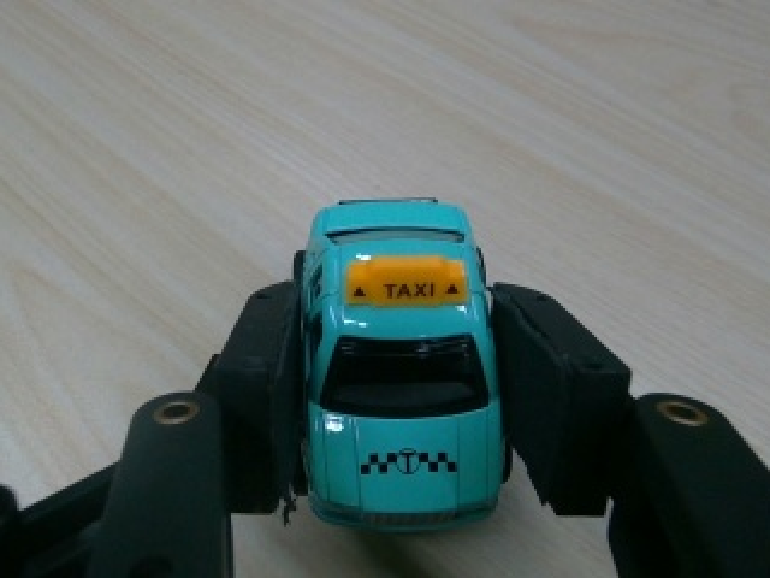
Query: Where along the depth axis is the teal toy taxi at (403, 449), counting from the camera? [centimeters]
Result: Around 7.4 cm.
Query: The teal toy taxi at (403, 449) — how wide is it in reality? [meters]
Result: Around 0.028 m.
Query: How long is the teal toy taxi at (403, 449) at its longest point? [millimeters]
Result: Around 53 mm.
